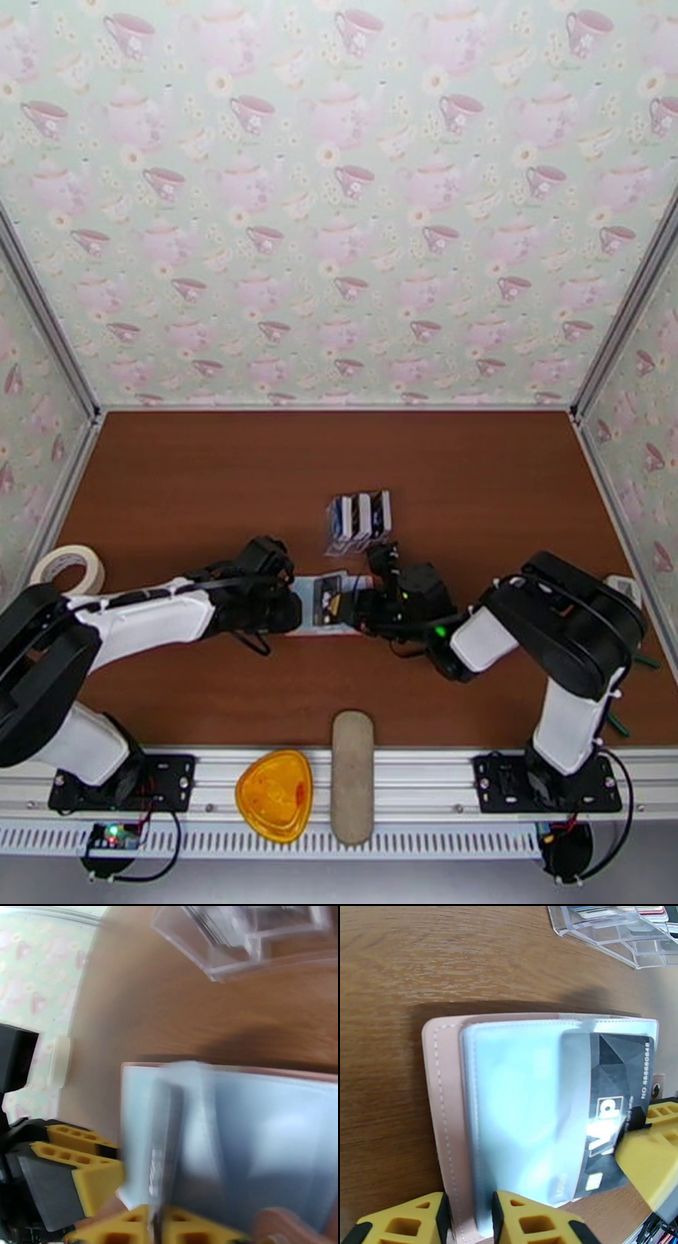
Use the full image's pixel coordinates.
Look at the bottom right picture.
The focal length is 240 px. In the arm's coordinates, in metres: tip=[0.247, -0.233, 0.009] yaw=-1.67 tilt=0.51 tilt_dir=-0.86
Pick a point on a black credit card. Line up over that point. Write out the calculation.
Black credit card: at (611, 1089)
Where the gripper would land: (479, 1196)
Gap right in the picture ≈ 0.056 m
Gap up in the picture ≈ 0.045 m
Picture right, in the arm's axes = (cos(yaw), sin(yaw)) = (cos(-1.67), sin(-1.67)) = (-0.099, -0.995)
Picture up, in the arm's axes = (-sin(yaw), cos(yaw)) = (0.995, -0.099)
Move = gap right × picture right + gap up × picture up = 0.056 × (-0.099, -0.995) + 0.045 × (0.995, -0.099) = (0.039, -0.060) m
Target = tip + move = (0.247, -0.233) + (0.039, -0.060) = (0.286, -0.293) m
Distance to move = √(0.039² + (-0.060)²) = 0.072 m
Lined up before moving (within 0.02 m)? 0.072 ≥ 0.02, so no
